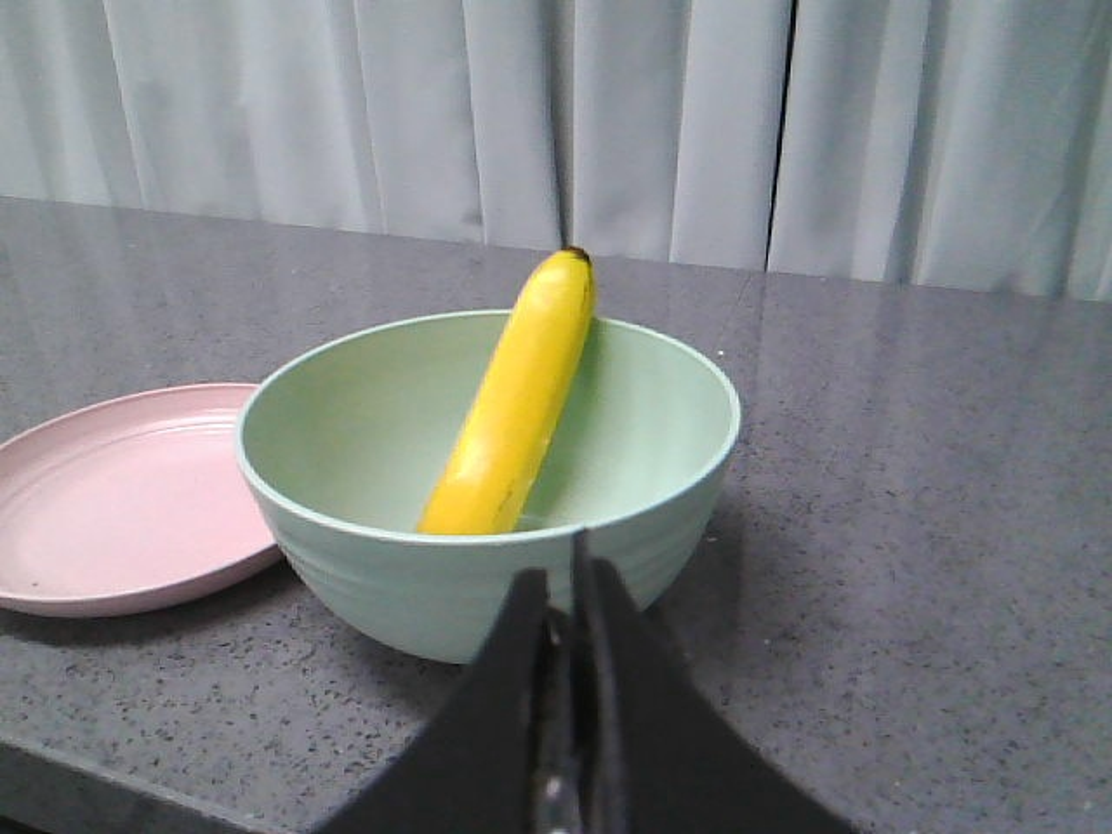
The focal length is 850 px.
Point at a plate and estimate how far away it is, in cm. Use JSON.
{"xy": [129, 513], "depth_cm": 44.6}
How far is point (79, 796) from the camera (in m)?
0.305
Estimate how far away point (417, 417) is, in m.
0.429
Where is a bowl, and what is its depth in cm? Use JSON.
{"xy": [344, 435], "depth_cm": 40.4}
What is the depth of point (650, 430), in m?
0.411
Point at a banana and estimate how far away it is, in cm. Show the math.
Location: (480, 494)
Opposite edges: (481, 382), (558, 416)
Size in the image = sqrt((558 - 481)**2 + (416 - 382)**2) = 84 px
Actual size ~ 3.9 cm
Distance = focal length * actual size / size in the image = 850 * 3.9 / 84 = 39.5 cm
